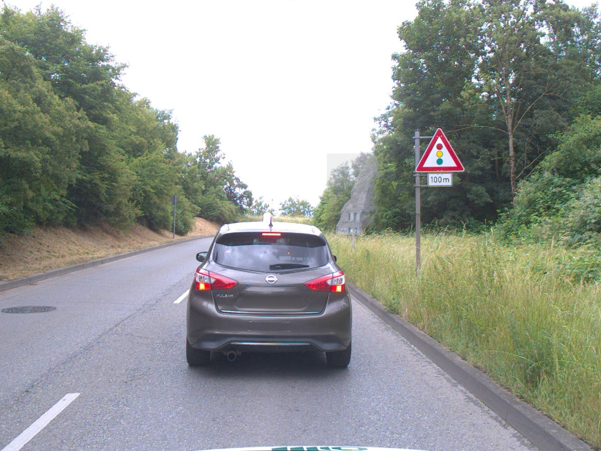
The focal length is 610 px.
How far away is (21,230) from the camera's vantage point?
1975 cm

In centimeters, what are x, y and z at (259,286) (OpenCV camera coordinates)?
(-40, 57, 599)

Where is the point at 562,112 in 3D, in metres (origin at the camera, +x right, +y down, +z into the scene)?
(13.99, -5.74, 32.69)

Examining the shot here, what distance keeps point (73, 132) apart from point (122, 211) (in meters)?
14.0

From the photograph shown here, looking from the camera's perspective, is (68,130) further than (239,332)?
Yes

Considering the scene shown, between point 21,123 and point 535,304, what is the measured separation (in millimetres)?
13118

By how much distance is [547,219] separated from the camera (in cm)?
1755

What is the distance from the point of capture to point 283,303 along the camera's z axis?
6.03 meters

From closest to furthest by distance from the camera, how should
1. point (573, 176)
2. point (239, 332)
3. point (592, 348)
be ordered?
point (592, 348) < point (239, 332) < point (573, 176)

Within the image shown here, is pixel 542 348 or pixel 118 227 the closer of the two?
pixel 542 348

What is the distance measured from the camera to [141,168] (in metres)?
33.3

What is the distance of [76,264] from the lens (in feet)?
56.6

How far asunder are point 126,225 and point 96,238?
3.13 metres

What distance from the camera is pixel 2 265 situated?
52.3ft

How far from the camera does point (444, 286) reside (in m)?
7.96

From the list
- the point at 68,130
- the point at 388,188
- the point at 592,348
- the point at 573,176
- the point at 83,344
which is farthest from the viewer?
the point at 388,188

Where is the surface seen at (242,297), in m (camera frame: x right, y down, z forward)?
(-0.58, 0.68, 6.03)

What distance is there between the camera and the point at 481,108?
3039cm

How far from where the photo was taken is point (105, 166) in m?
26.6

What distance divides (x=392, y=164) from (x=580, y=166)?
1751cm

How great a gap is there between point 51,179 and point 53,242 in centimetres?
499

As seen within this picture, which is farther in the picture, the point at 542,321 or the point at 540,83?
the point at 540,83

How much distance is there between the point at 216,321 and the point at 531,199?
61.6 ft
